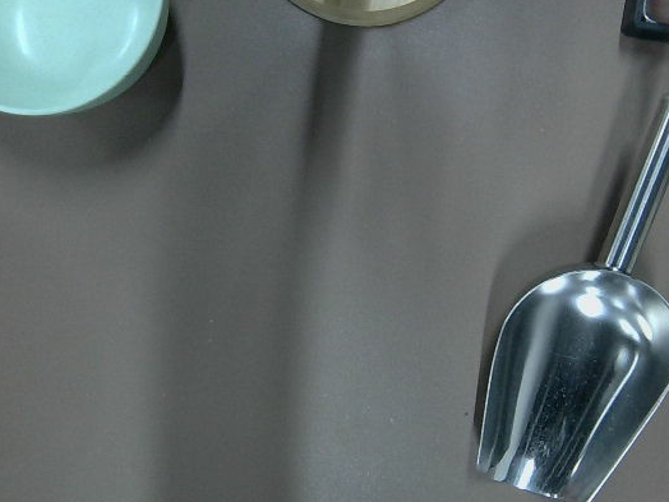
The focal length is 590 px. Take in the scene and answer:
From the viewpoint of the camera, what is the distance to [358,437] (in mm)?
364

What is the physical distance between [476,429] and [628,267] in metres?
0.133

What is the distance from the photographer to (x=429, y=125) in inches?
13.86

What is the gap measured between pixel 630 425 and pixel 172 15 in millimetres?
358

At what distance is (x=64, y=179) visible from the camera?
367 mm

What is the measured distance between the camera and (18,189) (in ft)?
1.209

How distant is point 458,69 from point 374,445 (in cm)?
23.4

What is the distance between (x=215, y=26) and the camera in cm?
35.7

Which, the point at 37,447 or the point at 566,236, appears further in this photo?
the point at 37,447

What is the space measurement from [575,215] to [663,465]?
16.4 centimetres

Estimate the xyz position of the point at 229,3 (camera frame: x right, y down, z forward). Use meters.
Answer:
(-0.063, -0.148, 0.355)

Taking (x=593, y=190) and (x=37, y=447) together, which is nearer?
(x=593, y=190)

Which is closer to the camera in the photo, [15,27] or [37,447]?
[15,27]

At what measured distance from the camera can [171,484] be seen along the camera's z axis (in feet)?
1.221

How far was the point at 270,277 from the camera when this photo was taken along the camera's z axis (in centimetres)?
36.2

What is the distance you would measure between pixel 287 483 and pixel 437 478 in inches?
3.64

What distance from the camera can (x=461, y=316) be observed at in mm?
356

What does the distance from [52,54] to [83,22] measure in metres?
0.026

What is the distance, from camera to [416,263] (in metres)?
0.357

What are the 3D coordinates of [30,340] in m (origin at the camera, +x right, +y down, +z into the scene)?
(-0.187, 0.055, 0.373)

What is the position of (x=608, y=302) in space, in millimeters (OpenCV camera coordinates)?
(150, 28, 316)
